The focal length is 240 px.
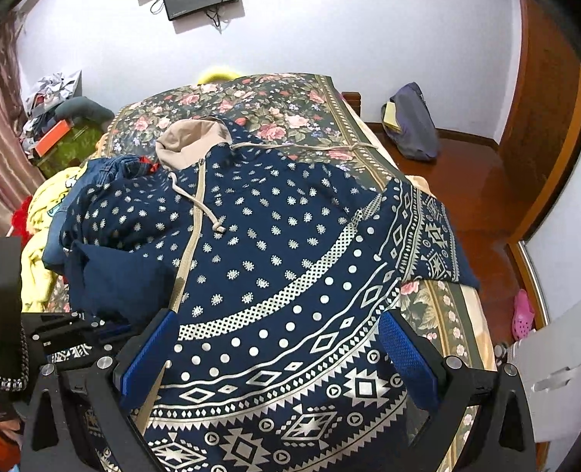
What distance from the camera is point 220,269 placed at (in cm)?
23.2

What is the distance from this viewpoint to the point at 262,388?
163 millimetres

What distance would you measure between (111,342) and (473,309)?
36.8 cm

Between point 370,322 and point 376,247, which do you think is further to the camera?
point 376,247

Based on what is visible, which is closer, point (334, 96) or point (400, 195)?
point (400, 195)

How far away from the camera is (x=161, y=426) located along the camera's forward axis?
0.385 feet

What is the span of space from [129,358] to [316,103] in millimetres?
646

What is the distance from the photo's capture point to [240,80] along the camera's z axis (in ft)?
2.02

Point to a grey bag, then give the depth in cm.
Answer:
(411, 122), 111.2 cm

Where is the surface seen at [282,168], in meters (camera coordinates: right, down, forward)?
(-0.011, -0.091, 0.312)

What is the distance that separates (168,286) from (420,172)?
135.3 centimetres

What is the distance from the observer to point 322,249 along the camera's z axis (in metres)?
0.25

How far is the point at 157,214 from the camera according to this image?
0.28 meters

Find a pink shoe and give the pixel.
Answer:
[522, 311]

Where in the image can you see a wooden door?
(544, 126)

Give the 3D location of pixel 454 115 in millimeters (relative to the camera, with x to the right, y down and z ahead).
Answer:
(1193, -874, 1240)

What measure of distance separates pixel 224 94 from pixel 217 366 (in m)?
0.67

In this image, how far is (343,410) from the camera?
14.0 cm

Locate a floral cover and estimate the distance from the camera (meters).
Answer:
(268, 106), 0.505 meters

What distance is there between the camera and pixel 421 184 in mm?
340

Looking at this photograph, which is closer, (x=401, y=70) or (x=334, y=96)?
(x=334, y=96)
